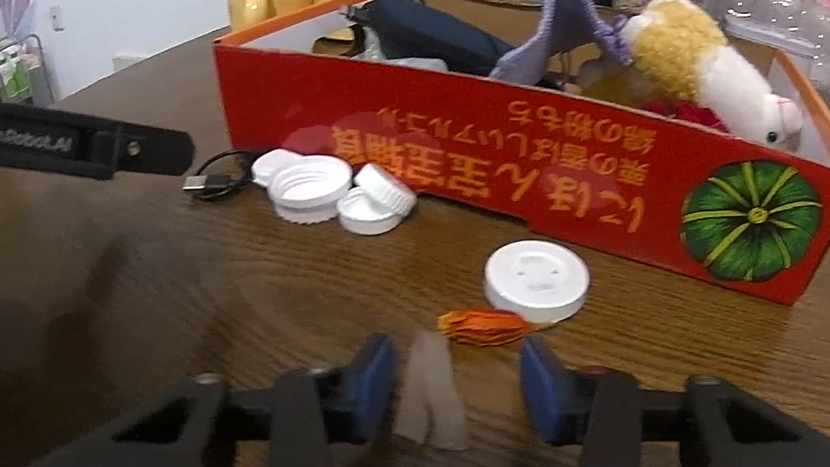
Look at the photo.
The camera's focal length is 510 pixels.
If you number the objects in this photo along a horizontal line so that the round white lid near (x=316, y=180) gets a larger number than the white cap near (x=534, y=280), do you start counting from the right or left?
right
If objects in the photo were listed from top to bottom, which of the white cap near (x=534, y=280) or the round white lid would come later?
the white cap
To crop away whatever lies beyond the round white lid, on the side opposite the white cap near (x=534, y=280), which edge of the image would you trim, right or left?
left
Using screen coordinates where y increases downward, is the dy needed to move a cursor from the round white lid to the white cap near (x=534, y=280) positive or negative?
positive
